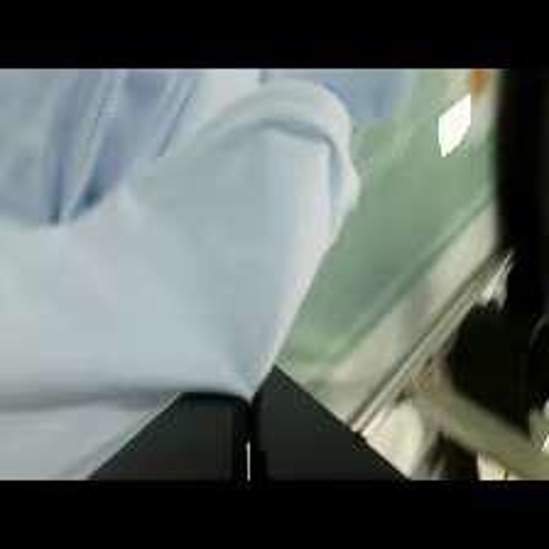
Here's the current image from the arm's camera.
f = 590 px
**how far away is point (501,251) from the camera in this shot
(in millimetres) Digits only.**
652

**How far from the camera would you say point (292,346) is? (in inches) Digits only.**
17.5

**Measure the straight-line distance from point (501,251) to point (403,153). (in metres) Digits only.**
0.223

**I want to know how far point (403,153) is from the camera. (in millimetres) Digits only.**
502

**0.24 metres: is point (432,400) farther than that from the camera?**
Yes

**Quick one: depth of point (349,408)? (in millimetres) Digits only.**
499

